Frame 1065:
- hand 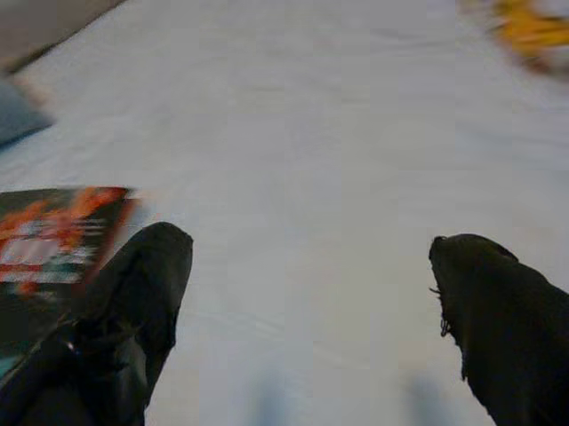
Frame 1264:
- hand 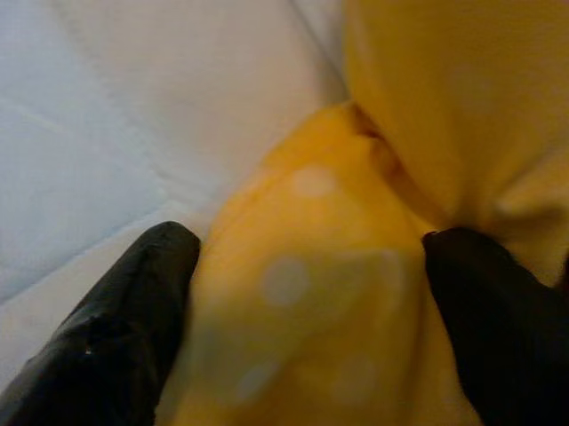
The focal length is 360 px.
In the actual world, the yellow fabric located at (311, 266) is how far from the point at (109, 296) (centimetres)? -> 3.9 cm.
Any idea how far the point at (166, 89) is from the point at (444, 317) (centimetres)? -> 9.3 cm.
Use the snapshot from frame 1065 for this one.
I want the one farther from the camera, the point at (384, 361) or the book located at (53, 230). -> The book located at (53, 230).
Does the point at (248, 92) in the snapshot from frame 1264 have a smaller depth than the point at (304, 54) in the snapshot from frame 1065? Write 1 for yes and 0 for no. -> 1
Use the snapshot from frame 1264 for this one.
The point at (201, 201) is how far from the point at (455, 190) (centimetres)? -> 6.8 cm.
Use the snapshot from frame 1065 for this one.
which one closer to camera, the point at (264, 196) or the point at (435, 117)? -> The point at (264, 196).
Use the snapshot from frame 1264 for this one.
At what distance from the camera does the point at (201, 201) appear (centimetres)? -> 10.6 cm.
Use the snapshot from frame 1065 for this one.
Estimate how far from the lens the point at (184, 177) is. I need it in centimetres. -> 35.8 cm.
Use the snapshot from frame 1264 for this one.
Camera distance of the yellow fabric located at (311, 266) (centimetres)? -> 7.7 cm.
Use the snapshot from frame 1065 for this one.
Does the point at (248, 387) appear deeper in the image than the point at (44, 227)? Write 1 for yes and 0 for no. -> 0
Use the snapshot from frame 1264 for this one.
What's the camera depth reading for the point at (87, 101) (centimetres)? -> 10.1 cm.
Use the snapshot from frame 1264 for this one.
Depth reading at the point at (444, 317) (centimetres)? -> 8.4 cm.
